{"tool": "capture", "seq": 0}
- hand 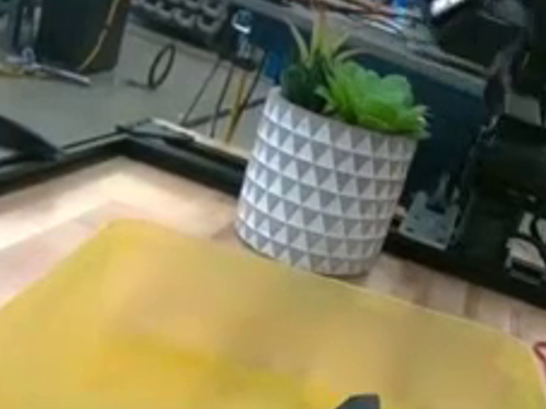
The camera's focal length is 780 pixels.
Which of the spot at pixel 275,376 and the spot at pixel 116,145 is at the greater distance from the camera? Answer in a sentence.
Depth comparison of the spot at pixel 275,376 and the spot at pixel 116,145: the farther is the spot at pixel 116,145.
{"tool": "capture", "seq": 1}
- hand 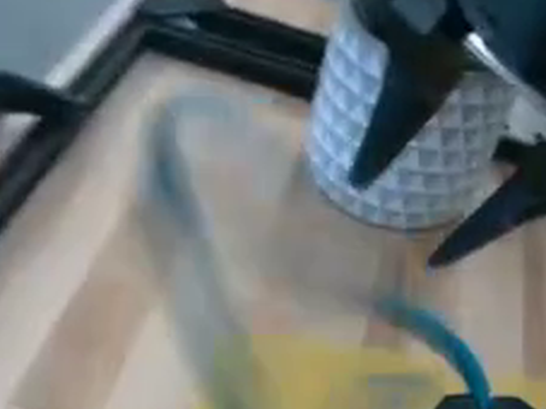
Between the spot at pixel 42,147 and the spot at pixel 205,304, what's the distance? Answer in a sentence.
The 3D distance between the spot at pixel 42,147 and the spot at pixel 205,304 comes to 15.1 centimetres.
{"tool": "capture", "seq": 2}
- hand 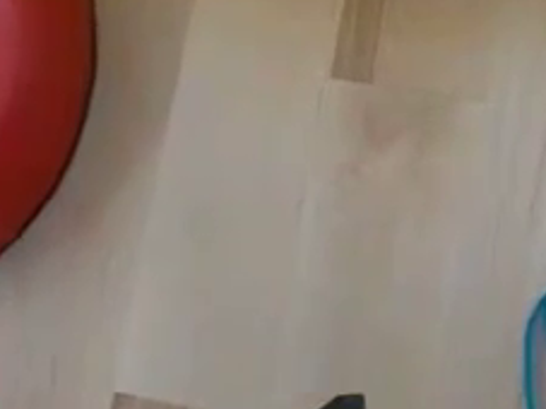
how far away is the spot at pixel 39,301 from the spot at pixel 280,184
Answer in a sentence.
distance from the spot at pixel 280,184 to the spot at pixel 39,301 is roughly 7.7 centimetres
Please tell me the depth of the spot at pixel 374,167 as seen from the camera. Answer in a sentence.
The spot at pixel 374,167 is at a depth of 21.2 centimetres.
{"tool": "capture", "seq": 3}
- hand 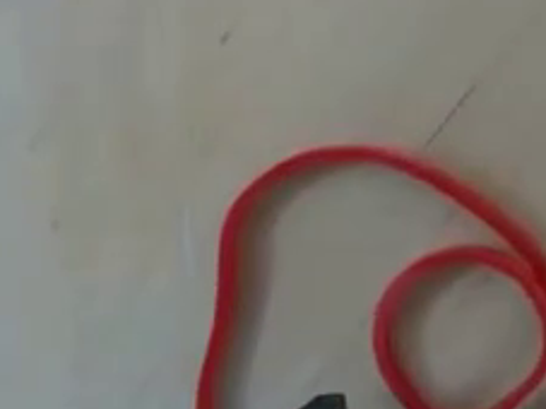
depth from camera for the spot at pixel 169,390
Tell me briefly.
The depth of the spot at pixel 169,390 is 11.1 centimetres.
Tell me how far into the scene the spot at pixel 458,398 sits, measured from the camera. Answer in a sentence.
Looking through the camera, the spot at pixel 458,398 is about 10.0 centimetres away.
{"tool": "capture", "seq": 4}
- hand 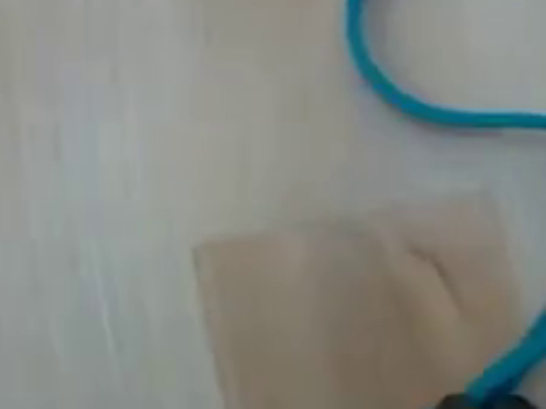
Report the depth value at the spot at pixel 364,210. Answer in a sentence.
Judging by eye, the spot at pixel 364,210 is 9.7 centimetres from the camera.
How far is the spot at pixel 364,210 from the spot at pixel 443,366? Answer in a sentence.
Taking depth into account, the spot at pixel 364,210 and the spot at pixel 443,366 are 2.2 centimetres apart.
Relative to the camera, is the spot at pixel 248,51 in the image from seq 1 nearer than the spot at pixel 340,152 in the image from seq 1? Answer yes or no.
no
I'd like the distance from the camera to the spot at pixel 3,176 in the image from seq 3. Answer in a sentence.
The distance from the camera to the spot at pixel 3,176 in the image from seq 3 comes out to 10.8 centimetres.
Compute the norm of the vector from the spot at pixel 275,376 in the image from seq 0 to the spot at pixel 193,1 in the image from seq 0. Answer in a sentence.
The 3D distance between the spot at pixel 275,376 in the image from seq 0 and the spot at pixel 193,1 in the image from seq 0 comes to 356.3 centimetres.
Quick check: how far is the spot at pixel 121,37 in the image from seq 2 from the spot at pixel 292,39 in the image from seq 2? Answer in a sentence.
The straight-line distance between the spot at pixel 121,37 in the image from seq 2 and the spot at pixel 292,39 in the image from seq 2 is 5.0 centimetres.
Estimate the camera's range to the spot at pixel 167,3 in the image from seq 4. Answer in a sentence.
The spot at pixel 167,3 in the image from seq 4 appears at a camera distance of 10.3 centimetres.
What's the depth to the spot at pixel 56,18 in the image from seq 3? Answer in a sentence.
The spot at pixel 56,18 in the image from seq 3 is at a depth of 9.9 centimetres.
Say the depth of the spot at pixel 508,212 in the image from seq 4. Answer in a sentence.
The spot at pixel 508,212 in the image from seq 4 appears at a camera distance of 9.5 centimetres.
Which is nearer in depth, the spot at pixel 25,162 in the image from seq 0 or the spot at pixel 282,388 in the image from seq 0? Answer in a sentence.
Between the spot at pixel 25,162 in the image from seq 0 and the spot at pixel 282,388 in the image from seq 0, the one more in the foreground is the spot at pixel 282,388 in the image from seq 0.
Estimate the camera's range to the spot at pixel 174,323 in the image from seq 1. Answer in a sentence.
The estimated depth of the spot at pixel 174,323 in the image from seq 1 from the camera is 43.2 centimetres.
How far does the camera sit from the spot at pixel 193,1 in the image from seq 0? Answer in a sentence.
The distance between the lens and the spot at pixel 193,1 in the image from seq 0 is 376.9 centimetres.
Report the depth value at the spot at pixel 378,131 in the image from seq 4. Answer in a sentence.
The spot at pixel 378,131 in the image from seq 4 sits 9.8 centimetres from the camera.
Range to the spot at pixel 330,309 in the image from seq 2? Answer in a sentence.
The photo places the spot at pixel 330,309 in the image from seq 2 at a depth of 20.9 centimetres.
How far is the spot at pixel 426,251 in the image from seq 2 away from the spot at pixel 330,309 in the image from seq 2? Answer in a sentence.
A straight line from the spot at pixel 426,251 in the image from seq 2 to the spot at pixel 330,309 in the image from seq 2 would be 3.0 centimetres long.
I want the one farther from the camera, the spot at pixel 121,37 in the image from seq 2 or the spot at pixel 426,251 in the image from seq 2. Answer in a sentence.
Depth comparison of the spot at pixel 121,37 in the image from seq 2 and the spot at pixel 426,251 in the image from seq 2: the farther is the spot at pixel 121,37 in the image from seq 2.
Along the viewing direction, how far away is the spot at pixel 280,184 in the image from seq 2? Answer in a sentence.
The spot at pixel 280,184 in the image from seq 2 has a depth from the camera of 21.9 centimetres.
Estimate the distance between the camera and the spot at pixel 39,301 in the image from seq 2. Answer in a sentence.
Judging by eye, the spot at pixel 39,301 in the image from seq 2 is 23.3 centimetres from the camera.
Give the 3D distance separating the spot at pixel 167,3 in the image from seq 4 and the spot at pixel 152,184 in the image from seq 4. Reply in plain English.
Straight-line distance, the spot at pixel 167,3 in the image from seq 4 to the spot at pixel 152,184 in the image from seq 4: 2.2 centimetres.
